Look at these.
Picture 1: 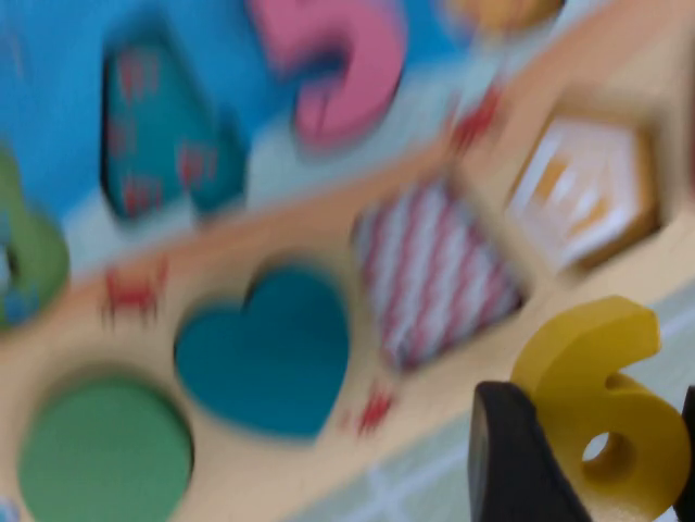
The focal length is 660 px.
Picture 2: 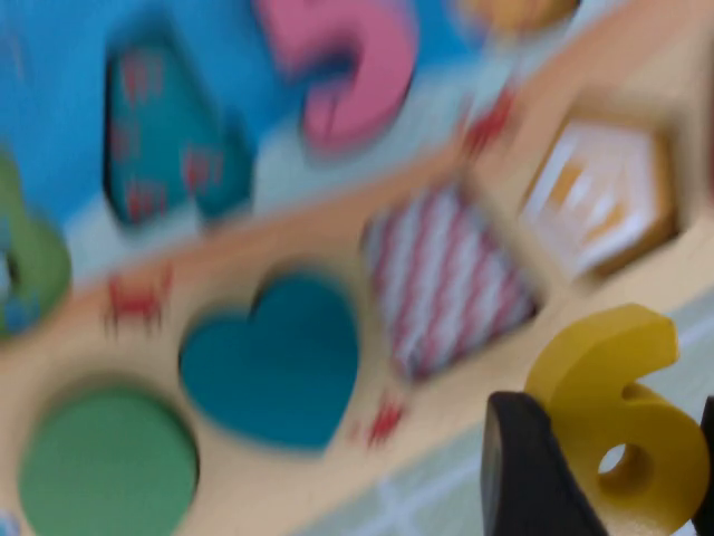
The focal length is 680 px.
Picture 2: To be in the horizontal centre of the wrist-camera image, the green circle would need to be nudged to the right.
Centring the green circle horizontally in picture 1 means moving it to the right.
